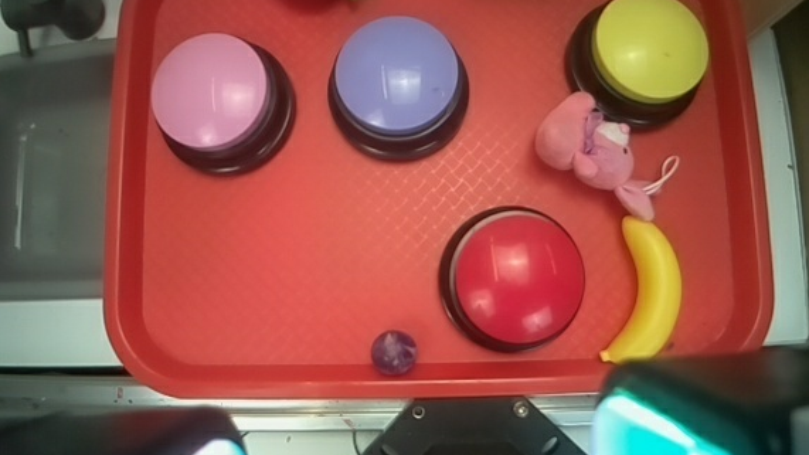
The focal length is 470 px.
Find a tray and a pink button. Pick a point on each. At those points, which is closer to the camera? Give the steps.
Tray: at (255, 285), depth ≈ 29.2 cm
Pink button: at (211, 90), depth ≈ 26.4 cm
Compare the depths: 26.4 < 29.2
Closer to the camera: pink button
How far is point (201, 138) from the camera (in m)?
0.263
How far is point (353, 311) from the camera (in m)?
0.292
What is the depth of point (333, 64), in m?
0.280
